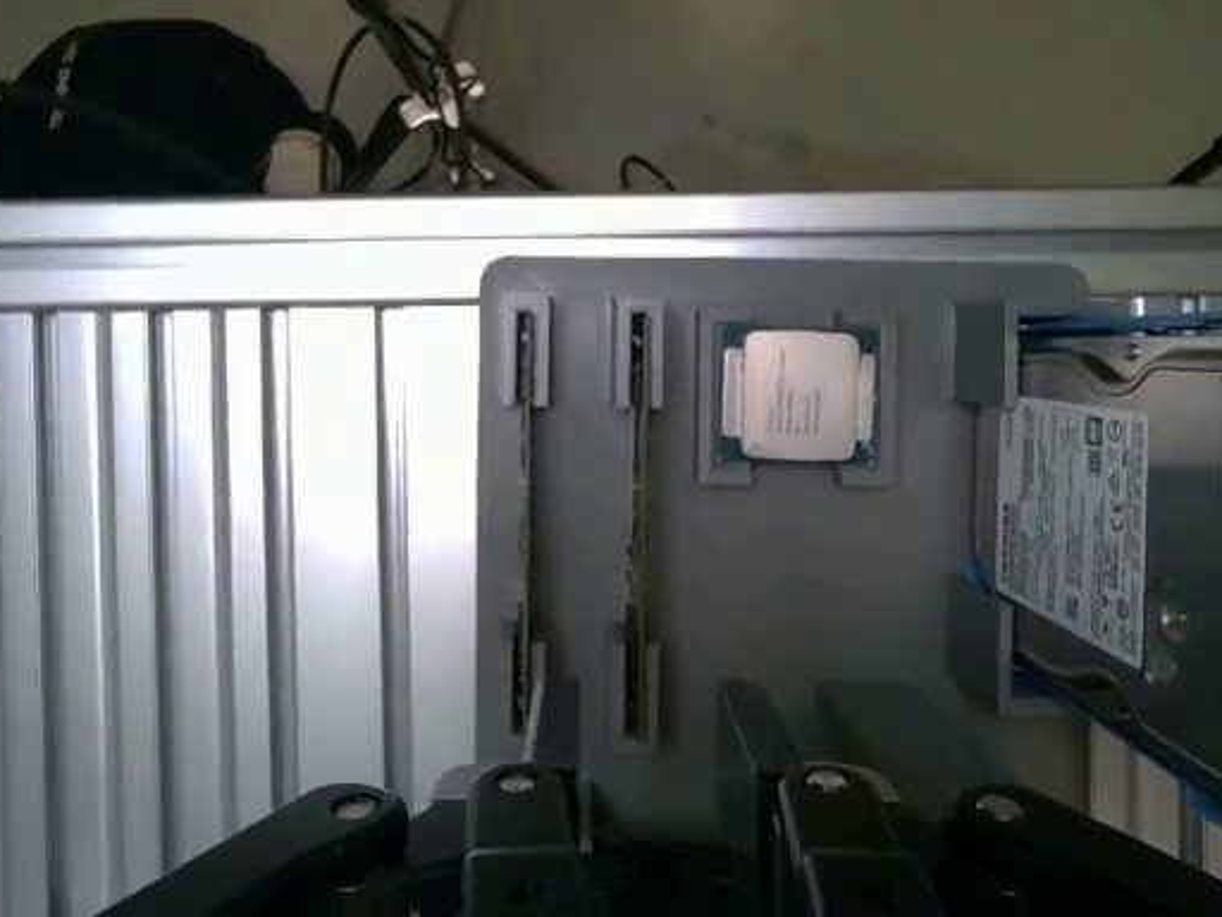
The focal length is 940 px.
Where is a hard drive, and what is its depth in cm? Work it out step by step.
Pixel: (1139, 538)
Edge pixels: (1157, 337), (1157, 758)
Size in pixels = 758 − 337 = 421 px
Physical size ≈ 9.8 cm
Depth = focal length × physical size ÷ size in pixels = 940 × 9.8 ÷ 421 = 21.9 cm
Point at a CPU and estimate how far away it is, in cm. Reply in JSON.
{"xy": [795, 397], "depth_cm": 30.3}
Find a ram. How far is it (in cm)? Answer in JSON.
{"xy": [636, 488], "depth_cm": 30.4}
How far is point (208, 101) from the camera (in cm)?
105.1
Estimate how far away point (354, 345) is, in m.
0.33
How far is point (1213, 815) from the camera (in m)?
0.20
